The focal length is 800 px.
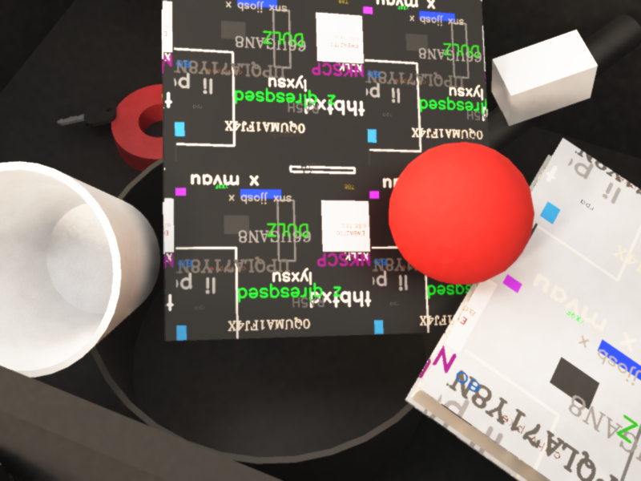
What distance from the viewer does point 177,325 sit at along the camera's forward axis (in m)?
0.358

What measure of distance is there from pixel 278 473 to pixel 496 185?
0.561ft

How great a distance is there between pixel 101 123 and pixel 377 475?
12.55 inches

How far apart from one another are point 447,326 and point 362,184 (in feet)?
0.266

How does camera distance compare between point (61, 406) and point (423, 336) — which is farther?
point (423, 336)

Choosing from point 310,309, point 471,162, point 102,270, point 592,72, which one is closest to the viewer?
point 471,162

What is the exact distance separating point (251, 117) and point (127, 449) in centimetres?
17.4

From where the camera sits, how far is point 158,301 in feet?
1.740

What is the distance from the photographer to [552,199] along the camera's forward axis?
41.2 centimetres

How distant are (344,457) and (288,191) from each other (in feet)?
0.425

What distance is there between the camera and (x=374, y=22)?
399 millimetres

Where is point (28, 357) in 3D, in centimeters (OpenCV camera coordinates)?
(-12.6, 5.0, 34.2)

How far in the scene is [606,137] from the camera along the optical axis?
1.965ft

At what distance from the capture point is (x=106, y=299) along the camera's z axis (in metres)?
0.400

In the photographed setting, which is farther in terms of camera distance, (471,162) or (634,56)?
(634,56)

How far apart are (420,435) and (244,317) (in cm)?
17.8

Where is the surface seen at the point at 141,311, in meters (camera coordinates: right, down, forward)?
(-0.116, 0.046, 0.515)

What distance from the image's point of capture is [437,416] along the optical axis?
0.350 meters

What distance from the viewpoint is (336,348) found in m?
0.515

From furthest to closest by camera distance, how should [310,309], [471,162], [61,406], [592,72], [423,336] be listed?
[423,336], [592,72], [310,309], [471,162], [61,406]

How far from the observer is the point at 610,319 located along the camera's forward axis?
38.3 centimetres

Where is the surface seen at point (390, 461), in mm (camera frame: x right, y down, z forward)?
(41, 129, 467)
